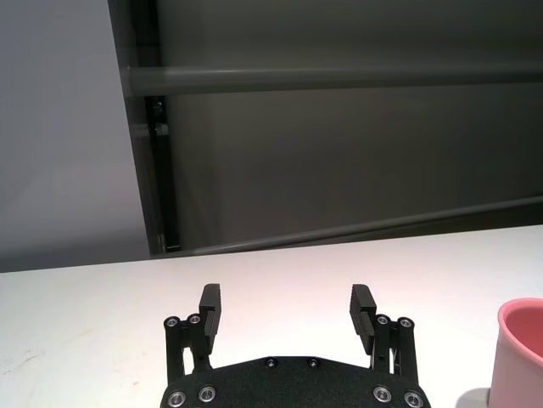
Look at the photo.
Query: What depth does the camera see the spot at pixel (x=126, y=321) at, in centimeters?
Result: 32.2cm
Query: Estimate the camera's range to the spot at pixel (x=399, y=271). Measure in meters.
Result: 0.394m
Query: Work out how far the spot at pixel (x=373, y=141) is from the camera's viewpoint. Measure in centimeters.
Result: 94.4cm
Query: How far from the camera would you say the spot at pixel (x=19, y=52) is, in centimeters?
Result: 38.5cm
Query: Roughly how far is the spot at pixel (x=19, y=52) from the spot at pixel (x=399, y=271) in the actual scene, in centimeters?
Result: 51.6cm
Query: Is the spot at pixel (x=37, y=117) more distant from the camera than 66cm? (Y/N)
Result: N
